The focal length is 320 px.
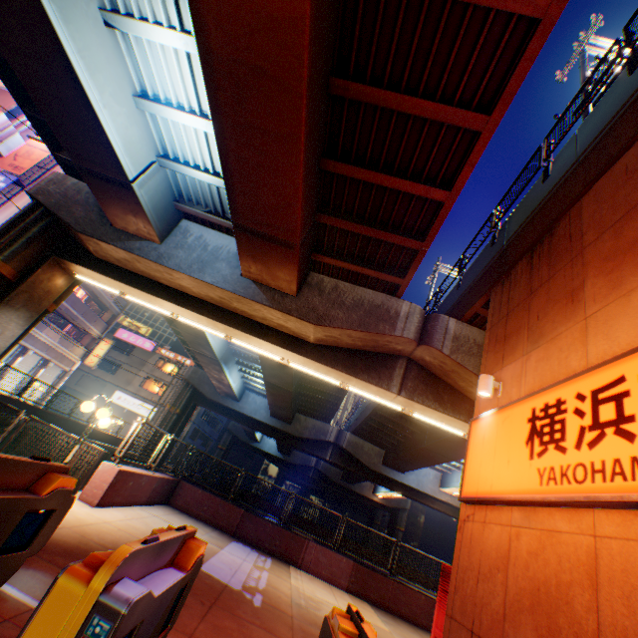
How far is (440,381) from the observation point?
11.6 metres

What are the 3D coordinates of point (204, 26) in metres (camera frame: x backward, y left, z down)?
(-5.34, 1.91, -4.90)

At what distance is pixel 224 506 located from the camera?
12484 mm

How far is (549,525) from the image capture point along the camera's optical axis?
4121mm

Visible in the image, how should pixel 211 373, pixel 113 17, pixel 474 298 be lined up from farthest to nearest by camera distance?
1. pixel 211 373
2. pixel 474 298
3. pixel 113 17

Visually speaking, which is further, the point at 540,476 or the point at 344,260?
the point at 344,260

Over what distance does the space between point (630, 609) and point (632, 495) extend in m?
0.98

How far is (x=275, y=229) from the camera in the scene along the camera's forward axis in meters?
8.80

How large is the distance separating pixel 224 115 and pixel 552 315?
746cm

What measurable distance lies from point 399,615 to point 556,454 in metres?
11.3

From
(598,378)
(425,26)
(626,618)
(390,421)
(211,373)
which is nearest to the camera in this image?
(626,618)

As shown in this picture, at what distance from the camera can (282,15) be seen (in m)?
4.82

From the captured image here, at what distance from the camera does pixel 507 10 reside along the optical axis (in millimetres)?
4922

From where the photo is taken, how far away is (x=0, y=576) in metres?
3.17

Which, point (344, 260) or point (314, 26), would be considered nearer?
point (314, 26)

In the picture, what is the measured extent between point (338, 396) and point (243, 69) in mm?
20354

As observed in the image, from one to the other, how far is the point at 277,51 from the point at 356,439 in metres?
29.7

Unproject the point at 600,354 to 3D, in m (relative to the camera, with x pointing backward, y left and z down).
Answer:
(-4.38, -3.86, 0.49)

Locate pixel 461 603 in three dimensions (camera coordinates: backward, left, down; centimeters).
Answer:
(-525, -234, 468)

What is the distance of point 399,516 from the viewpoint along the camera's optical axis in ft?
165

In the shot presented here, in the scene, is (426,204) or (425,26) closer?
(425,26)

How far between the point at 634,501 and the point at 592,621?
4.30 ft

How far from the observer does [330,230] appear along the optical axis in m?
10.4
